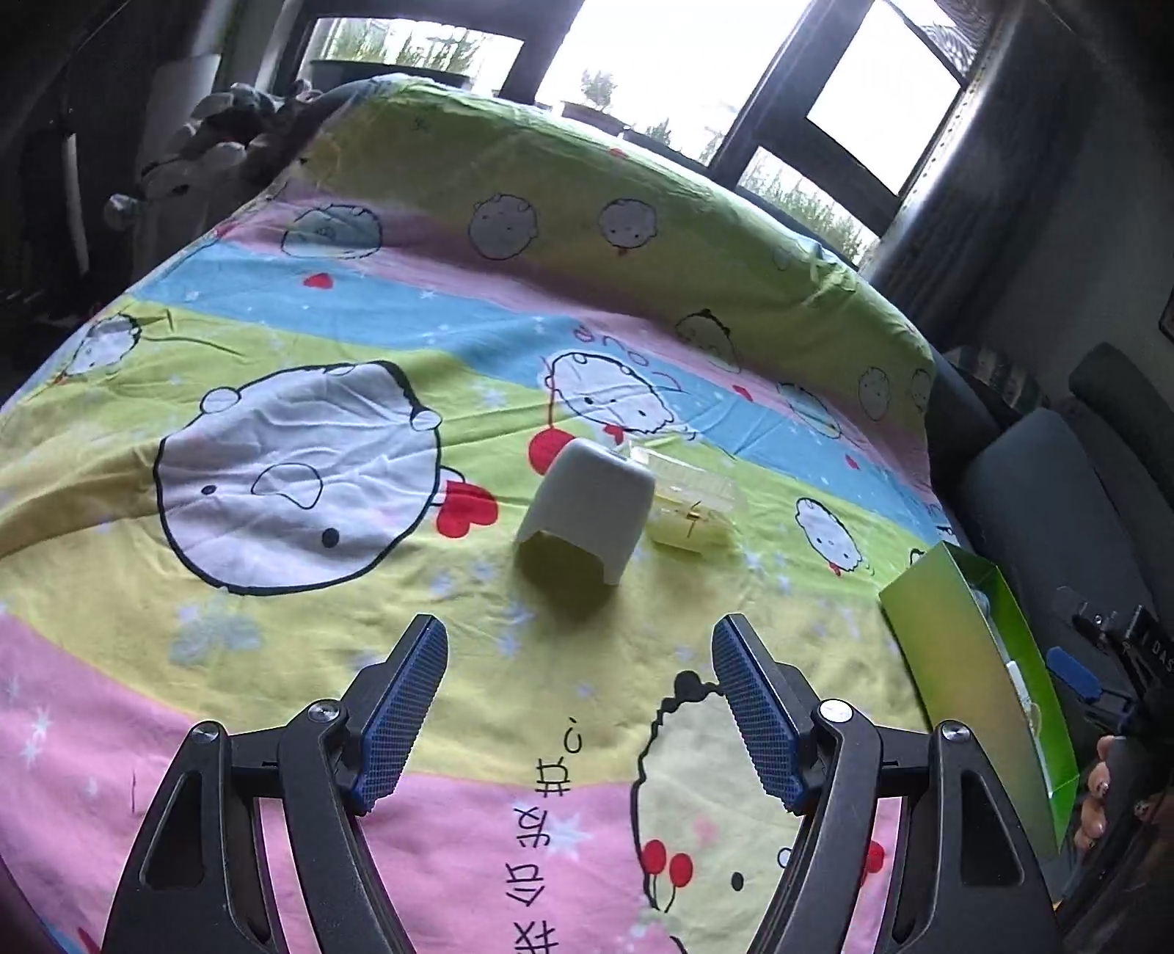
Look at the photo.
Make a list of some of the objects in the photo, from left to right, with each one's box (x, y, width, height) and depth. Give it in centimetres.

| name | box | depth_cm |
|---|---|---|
| white plastic stool | [516, 438, 139, 148] | 19.7 |
| potted plant | [621, 117, 58, 40] | 93.9 |
| clear plastic container | [631, 446, 113, 107] | 24.7 |

